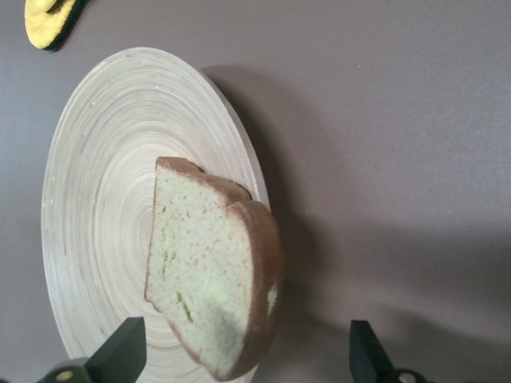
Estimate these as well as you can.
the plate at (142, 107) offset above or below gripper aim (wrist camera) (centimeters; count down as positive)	-12.3
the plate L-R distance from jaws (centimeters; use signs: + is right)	-9.6
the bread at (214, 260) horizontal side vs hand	left
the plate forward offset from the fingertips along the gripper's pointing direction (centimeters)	13.7
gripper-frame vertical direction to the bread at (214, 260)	up
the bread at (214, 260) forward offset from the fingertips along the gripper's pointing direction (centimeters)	3.5
